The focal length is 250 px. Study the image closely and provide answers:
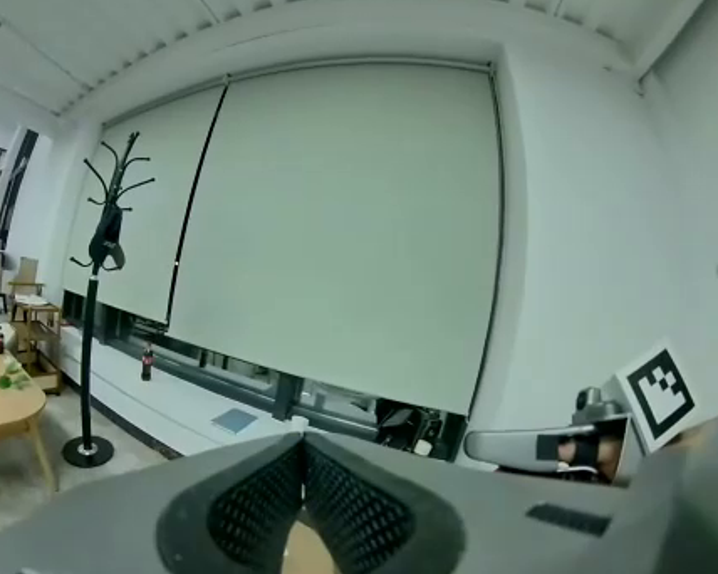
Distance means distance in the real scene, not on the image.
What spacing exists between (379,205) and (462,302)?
59.2 cm

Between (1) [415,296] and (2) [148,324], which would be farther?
(2) [148,324]

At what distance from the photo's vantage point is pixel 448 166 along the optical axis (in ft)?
4.039

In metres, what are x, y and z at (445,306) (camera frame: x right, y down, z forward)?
(0.392, 0.083, 1.154)

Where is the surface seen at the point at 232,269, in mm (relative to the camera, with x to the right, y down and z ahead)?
(-684, -107, 1266)

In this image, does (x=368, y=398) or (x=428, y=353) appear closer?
(x=428, y=353)

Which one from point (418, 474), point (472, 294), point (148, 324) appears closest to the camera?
point (418, 474)

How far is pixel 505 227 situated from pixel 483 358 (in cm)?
61.3

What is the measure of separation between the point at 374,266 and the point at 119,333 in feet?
7.081

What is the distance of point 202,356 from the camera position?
1.616 m

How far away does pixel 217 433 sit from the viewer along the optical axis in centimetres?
96.1

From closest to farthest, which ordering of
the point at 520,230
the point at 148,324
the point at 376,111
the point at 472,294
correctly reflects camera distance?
the point at 520,230, the point at 472,294, the point at 376,111, the point at 148,324

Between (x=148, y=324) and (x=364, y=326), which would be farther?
(x=148, y=324)

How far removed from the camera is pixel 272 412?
1240 mm

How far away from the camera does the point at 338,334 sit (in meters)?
1.175

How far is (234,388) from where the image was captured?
4.394 ft

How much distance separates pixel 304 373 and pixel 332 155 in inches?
45.07

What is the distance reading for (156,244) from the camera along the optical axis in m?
1.346

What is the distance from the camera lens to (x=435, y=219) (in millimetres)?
1205

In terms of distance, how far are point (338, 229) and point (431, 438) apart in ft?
3.438

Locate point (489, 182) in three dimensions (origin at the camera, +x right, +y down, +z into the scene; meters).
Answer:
(0.652, -0.517, 1.207)

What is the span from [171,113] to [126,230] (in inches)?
40.86

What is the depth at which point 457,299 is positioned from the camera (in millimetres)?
1153
